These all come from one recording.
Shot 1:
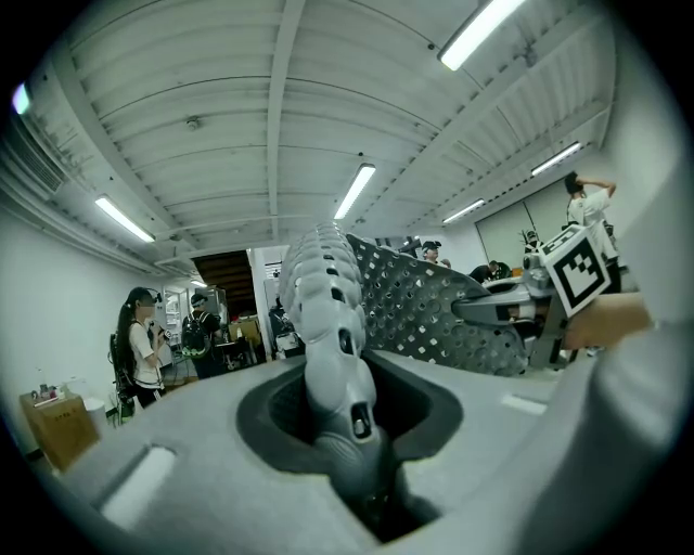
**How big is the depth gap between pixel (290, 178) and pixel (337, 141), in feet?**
1.2

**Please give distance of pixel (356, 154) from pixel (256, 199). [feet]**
4.8

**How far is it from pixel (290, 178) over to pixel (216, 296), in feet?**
8.2

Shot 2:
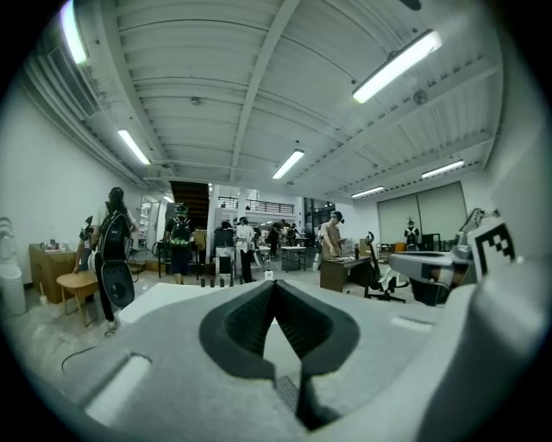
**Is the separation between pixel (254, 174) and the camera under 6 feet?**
no

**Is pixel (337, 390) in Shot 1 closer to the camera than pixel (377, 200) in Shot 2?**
yes

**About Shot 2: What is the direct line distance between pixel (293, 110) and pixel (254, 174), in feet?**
7.1

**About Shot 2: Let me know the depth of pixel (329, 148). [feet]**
7.4

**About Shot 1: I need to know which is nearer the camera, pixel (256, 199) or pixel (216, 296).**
pixel (256, 199)

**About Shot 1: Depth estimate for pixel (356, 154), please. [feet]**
5.5

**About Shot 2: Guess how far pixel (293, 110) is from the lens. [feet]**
4.8

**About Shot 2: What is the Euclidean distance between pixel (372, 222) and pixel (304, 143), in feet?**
14.8

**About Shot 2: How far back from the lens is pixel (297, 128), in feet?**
6.0

